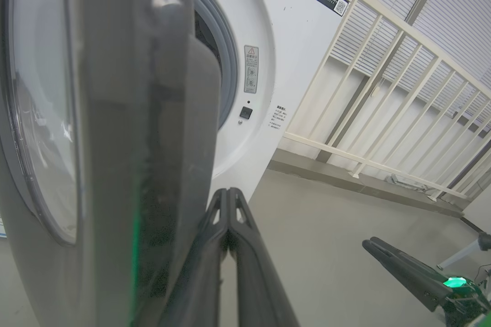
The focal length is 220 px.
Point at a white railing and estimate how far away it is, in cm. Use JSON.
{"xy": [458, 153], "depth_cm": 162.6}
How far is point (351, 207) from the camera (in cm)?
127.6
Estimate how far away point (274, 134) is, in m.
0.449
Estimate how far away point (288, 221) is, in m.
0.958
